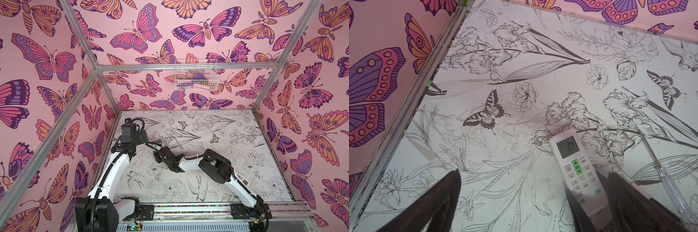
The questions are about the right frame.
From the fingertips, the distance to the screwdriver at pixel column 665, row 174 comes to 12.1 in.
